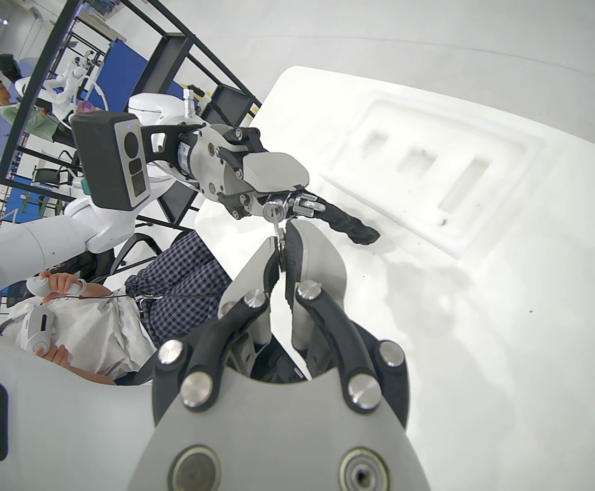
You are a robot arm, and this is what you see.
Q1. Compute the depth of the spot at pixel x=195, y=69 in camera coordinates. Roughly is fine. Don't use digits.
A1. two hundred sixteen centimetres

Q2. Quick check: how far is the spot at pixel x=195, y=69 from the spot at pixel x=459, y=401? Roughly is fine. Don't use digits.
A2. two hundred ninety-three centimetres

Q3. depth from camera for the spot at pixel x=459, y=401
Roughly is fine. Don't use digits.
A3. thirty-one centimetres

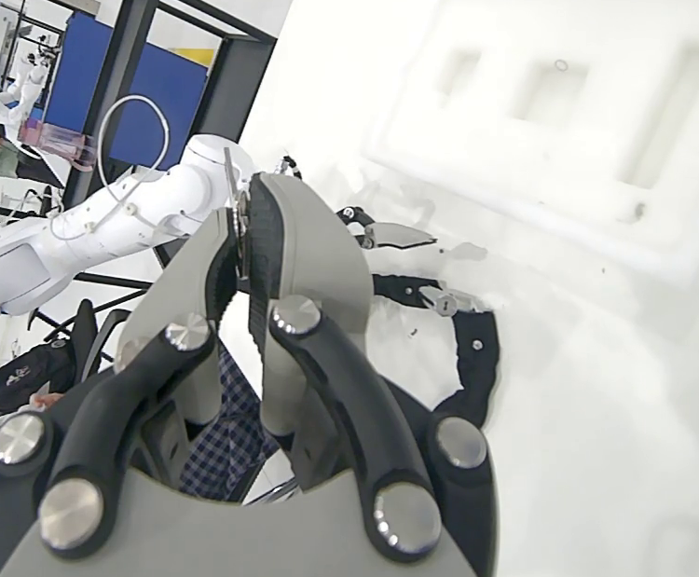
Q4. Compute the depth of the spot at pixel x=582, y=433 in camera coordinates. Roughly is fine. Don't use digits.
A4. thirty-seven centimetres

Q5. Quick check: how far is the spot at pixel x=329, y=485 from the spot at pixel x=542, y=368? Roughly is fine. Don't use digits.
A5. thirty-five centimetres

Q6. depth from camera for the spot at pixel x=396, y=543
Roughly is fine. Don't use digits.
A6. six centimetres

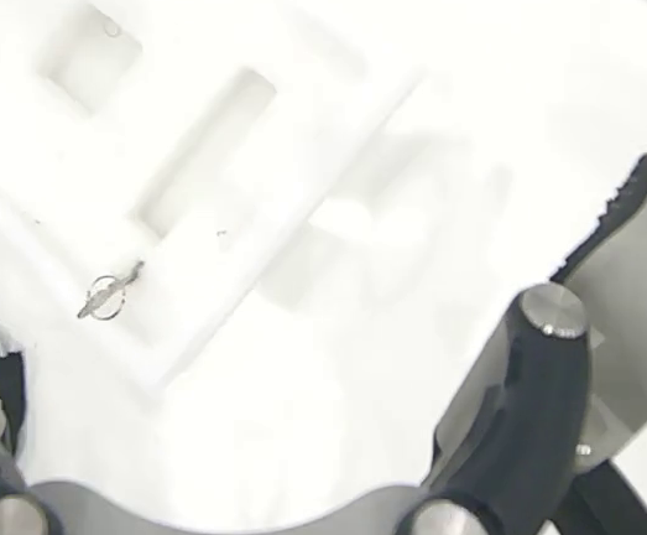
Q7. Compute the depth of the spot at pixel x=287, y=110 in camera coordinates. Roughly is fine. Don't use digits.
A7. twenty-eight centimetres

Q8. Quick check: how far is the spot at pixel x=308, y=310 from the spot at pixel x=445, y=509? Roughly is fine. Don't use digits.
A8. twenty-six centimetres

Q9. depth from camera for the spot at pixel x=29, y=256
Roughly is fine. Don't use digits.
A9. thirty-four centimetres

